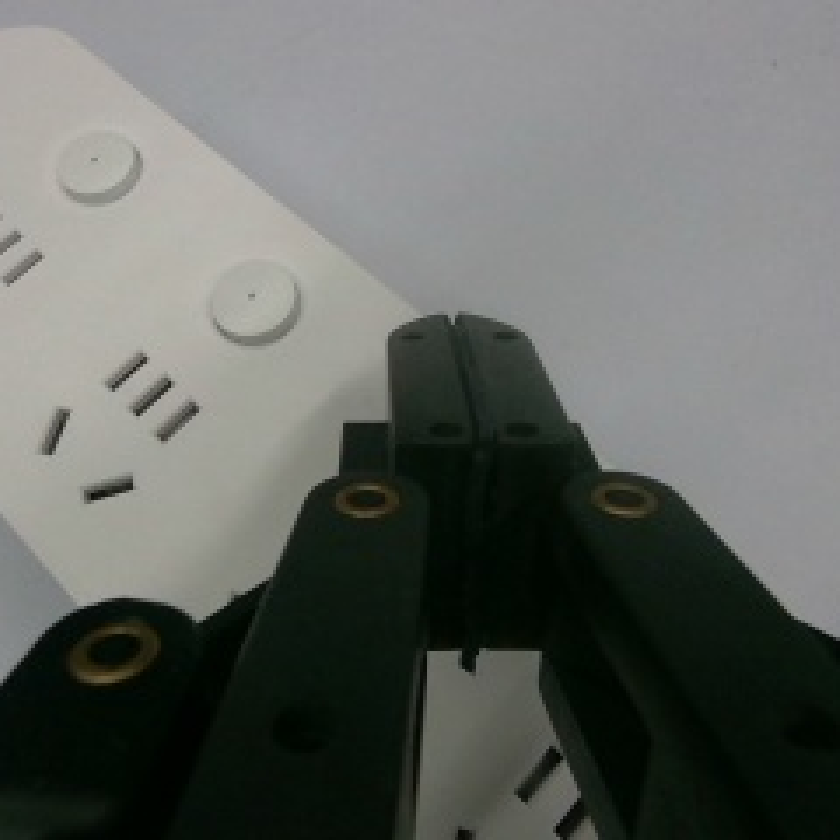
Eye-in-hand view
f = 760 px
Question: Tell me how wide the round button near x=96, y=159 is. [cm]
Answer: Approx. 1.4 centimeters

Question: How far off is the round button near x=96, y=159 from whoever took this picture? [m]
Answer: Approx. 0.137 meters

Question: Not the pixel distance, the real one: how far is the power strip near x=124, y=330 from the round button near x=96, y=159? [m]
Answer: Approx. 0.036 meters

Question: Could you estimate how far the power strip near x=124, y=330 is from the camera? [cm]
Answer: Approx. 12.5 centimeters

